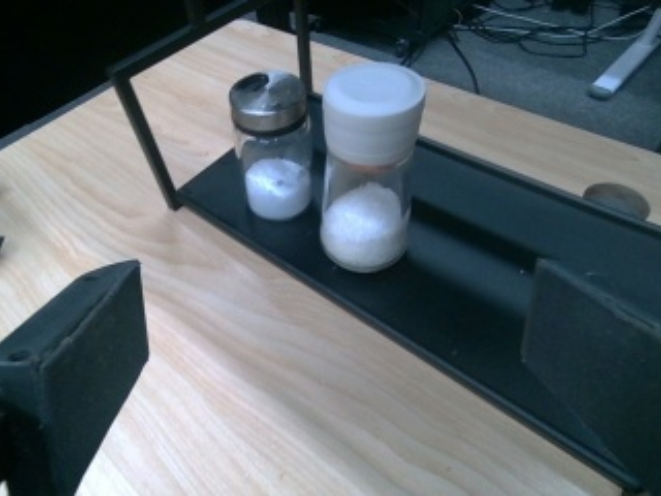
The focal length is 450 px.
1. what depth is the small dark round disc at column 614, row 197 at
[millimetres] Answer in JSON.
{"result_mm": 401}
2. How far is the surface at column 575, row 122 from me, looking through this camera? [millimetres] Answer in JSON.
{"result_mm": 1509}
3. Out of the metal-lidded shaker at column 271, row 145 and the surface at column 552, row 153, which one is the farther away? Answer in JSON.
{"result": "surface at column 552, row 153"}
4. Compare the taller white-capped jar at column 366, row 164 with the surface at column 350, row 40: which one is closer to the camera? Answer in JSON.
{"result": "taller white-capped jar at column 366, row 164"}
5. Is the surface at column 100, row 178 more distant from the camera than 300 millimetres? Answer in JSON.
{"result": true}
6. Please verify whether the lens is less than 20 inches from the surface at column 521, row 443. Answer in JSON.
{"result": true}
